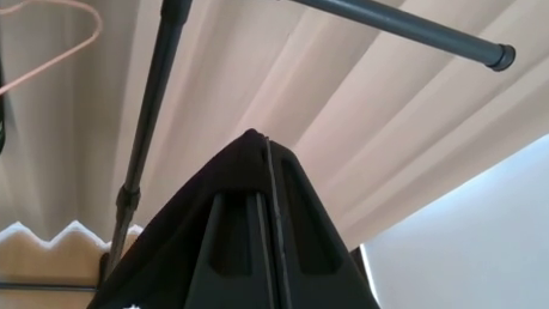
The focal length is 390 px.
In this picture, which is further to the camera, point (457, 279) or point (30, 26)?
point (457, 279)

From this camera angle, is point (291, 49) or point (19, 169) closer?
point (291, 49)

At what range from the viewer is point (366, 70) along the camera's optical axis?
0.75 m

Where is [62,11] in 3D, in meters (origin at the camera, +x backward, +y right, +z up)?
(-0.613, -0.353, 0.239)

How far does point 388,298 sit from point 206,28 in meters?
1.17

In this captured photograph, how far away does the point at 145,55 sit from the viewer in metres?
0.62

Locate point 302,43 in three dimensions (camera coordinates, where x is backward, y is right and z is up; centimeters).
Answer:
(-68.3, 4.5, 19.1)

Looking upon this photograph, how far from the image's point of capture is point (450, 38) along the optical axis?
0.36 meters

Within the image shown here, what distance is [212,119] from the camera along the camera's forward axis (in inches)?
32.40

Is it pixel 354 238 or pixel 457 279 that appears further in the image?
pixel 354 238

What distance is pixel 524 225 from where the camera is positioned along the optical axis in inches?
40.68

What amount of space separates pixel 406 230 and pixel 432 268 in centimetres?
15.9

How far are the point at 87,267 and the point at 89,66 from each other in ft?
2.54

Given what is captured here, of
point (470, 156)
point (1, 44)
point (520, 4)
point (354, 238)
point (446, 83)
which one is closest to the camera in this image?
point (1, 44)

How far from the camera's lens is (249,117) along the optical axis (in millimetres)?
822

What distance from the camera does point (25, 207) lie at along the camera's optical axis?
1023mm

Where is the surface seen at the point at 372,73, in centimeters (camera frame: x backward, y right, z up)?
(-75.9, 18.2, 15.2)

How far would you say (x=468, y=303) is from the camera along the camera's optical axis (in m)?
1.14

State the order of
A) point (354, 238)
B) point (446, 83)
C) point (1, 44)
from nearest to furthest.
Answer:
point (1, 44) → point (446, 83) → point (354, 238)

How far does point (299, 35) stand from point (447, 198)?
834mm

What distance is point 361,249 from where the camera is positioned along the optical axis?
61.36 inches

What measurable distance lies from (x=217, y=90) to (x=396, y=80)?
0.35m

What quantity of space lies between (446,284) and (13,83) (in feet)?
4.06
